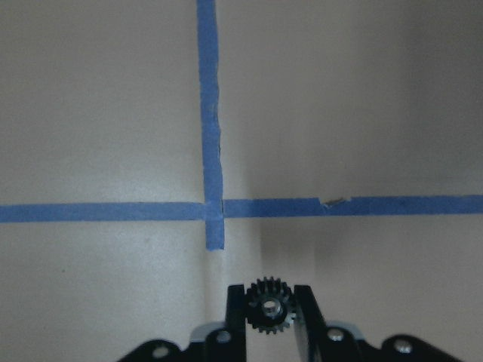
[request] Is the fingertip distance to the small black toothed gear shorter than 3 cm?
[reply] yes
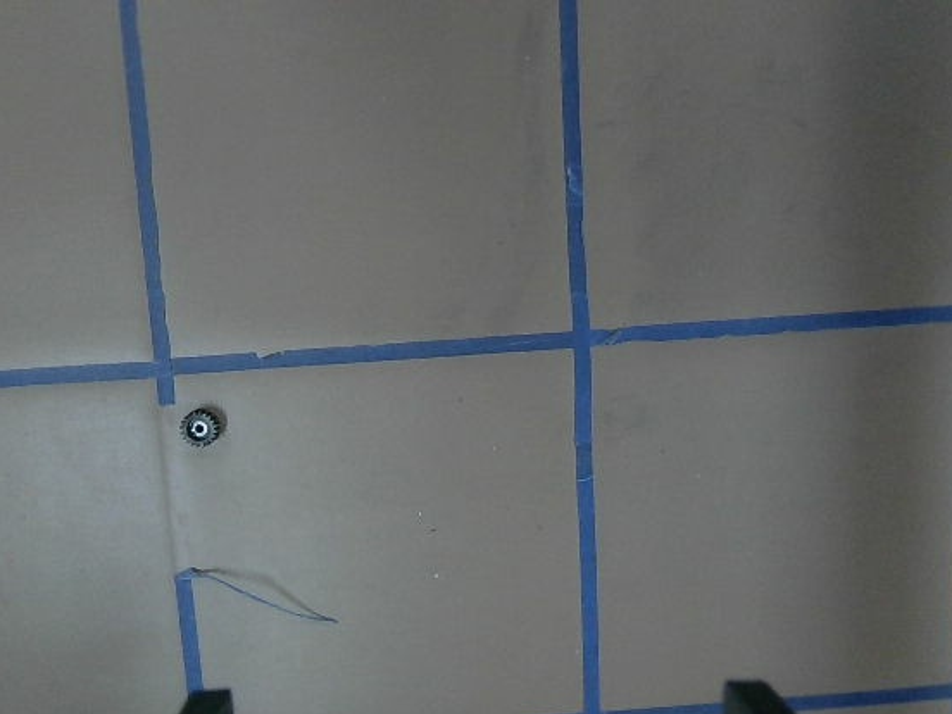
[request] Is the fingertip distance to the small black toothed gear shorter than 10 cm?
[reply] no
